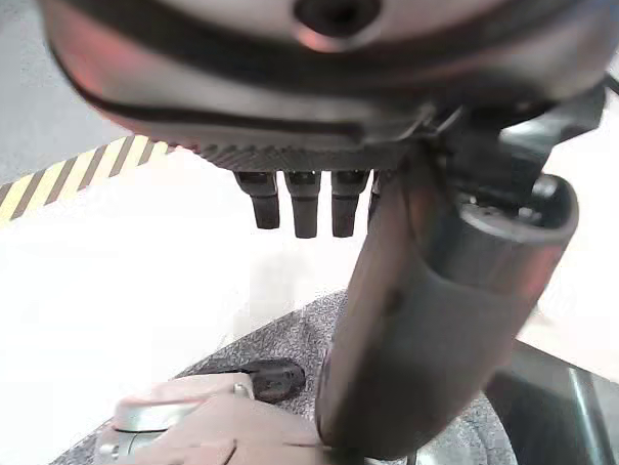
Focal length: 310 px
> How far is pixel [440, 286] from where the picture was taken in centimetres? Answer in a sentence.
The distance between the lens and pixel [440, 286] is 5.5 cm.
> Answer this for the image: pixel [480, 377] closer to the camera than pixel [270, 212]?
Yes
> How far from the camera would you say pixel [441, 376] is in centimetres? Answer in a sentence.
Pixel [441, 376] is at a depth of 6.6 cm.
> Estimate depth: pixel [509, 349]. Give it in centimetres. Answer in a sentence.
In camera coordinates, pixel [509, 349] has a depth of 6.5 cm.
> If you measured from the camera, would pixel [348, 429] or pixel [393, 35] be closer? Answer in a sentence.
Pixel [348, 429] and pixel [393, 35] differ in depth, and the closer of them is pixel [393, 35].
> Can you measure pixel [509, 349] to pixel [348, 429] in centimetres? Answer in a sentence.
The distance of pixel [509, 349] from pixel [348, 429] is about 4.8 cm.
